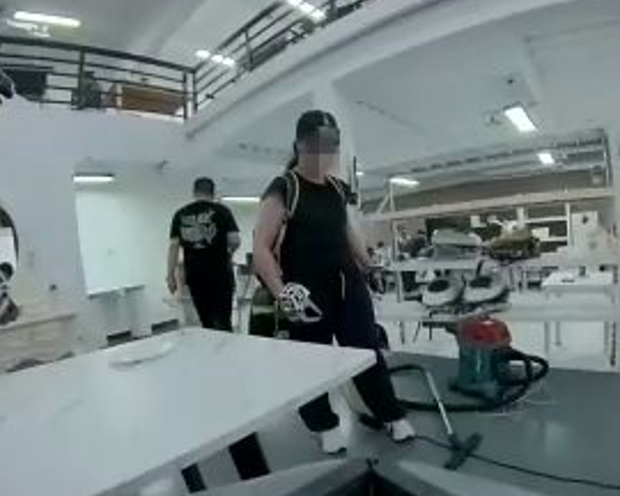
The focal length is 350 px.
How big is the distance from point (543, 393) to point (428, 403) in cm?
67.6

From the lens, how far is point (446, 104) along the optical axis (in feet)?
13.255

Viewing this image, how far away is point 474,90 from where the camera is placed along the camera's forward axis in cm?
359.0

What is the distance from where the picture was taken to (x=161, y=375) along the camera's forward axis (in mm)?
595

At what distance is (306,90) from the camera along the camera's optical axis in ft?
10.489

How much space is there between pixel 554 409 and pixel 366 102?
3815 millimetres

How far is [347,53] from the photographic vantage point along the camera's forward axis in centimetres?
281.7

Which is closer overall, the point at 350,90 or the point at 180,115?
the point at 350,90

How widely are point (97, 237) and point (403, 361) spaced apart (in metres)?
4.605

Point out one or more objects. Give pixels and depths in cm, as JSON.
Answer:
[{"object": "vacuum cleaner", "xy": [487, 357], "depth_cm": 167.5}]

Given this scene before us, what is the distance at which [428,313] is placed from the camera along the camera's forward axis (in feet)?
8.608

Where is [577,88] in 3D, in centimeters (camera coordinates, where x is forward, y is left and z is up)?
(320.4, -302.1, 201.3)

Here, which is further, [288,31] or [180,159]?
[180,159]

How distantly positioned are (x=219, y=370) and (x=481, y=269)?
7.027 ft

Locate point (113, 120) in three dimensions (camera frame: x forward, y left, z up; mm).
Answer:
(4266, 2536, 1648)

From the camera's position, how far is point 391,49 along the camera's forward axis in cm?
252.2

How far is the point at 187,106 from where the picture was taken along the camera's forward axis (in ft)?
16.751

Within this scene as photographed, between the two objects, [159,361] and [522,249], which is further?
[522,249]
